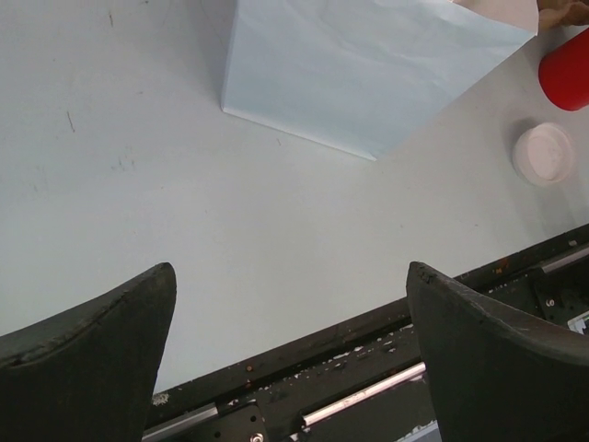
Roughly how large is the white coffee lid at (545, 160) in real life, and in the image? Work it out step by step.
Real size ≈ 8.6 cm
Opposite edges: (534, 128), (553, 183)
Size in pixels = √((553 − 534)² + (183 − 128)²) = 58 px
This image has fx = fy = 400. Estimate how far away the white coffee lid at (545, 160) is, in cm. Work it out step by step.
Depth = focal length × real size ÷ size in pixels = 400 × 8.6 ÷ 58 = 59.3 cm
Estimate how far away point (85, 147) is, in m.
0.44
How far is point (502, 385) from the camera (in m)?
0.08
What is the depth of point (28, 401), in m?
0.07
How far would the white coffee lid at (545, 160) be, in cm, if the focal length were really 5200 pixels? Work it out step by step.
Depth = focal length × real size ÷ size in pixels = 5200 × 8.6 ÷ 58 = 771.0 cm
